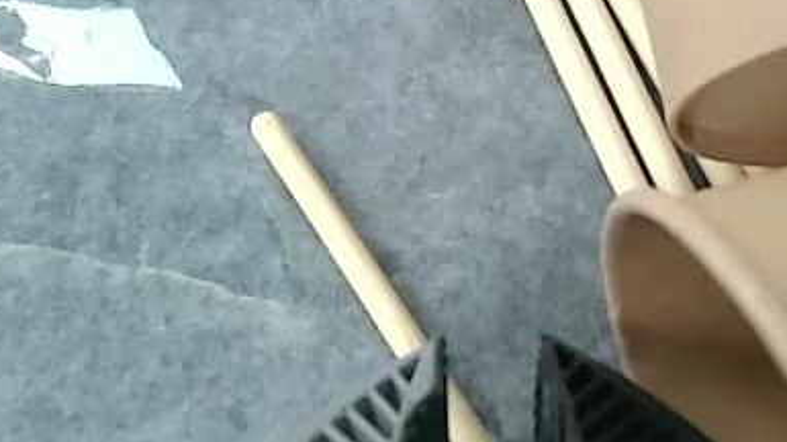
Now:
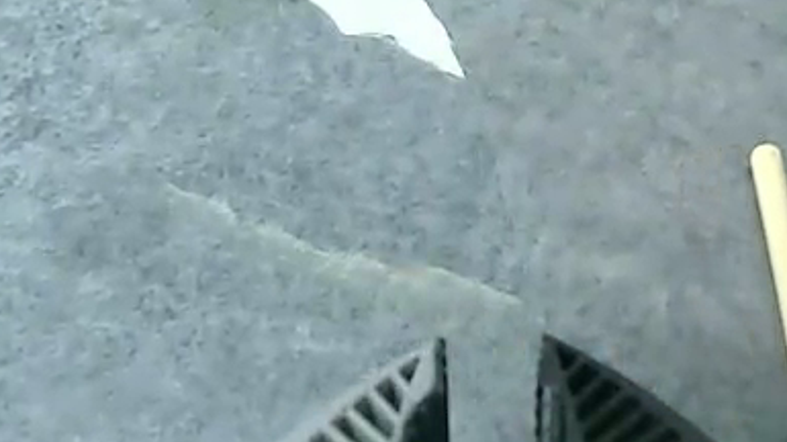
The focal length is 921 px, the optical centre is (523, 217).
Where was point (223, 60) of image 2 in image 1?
out of view
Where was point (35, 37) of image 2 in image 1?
out of view
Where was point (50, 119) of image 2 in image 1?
out of view
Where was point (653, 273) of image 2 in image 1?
[262, 241]
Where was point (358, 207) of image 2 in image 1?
out of view
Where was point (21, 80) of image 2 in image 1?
out of view
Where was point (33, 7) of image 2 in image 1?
out of view
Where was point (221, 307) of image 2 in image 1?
out of view
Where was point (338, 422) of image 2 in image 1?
on the gripper
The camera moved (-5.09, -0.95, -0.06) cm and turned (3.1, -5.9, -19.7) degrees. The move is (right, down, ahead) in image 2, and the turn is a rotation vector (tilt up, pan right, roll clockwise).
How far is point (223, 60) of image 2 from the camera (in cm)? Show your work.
Match in image 1: out of view, so can't triangulate
Estimated depth ≈ 17.8 cm
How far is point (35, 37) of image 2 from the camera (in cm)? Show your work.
Match in image 1: out of view, so can't triangulate
Estimated depth ≈ 18.2 cm
